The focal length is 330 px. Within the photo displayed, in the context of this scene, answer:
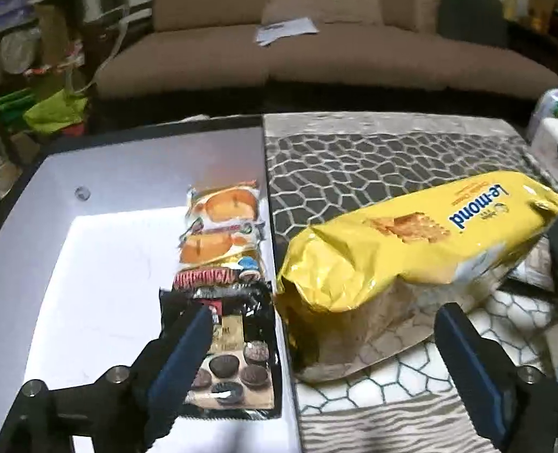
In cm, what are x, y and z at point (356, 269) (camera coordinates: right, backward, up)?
(3.8, -16.3, -2.2)

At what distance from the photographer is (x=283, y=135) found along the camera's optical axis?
53.8 centimetres

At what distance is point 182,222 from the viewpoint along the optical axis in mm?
390

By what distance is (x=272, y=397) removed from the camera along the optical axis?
0.785 feet

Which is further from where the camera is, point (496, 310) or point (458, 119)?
point (458, 119)

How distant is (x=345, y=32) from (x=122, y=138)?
3.542 feet

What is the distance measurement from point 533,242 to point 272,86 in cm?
96.0

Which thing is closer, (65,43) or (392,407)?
(392,407)

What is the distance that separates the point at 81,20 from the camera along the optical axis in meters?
1.353

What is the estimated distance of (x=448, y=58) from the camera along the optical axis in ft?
3.180

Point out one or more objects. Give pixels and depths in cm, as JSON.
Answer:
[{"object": "yellow Le-mond biscuit pack", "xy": [410, 247], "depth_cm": 16.7}, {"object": "white container", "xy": [109, 247], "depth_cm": 36.9}, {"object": "patterned cloth", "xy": [406, 150], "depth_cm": 49.9}]

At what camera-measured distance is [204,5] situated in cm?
124.6

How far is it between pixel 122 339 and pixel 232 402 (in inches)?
5.07

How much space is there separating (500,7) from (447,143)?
1.353m

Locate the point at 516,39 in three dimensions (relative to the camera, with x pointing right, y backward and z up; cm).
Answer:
(118.9, -118.0, 97.5)

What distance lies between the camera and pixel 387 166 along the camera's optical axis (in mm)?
469

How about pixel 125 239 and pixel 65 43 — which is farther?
pixel 65 43

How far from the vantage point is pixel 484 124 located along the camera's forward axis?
579 mm
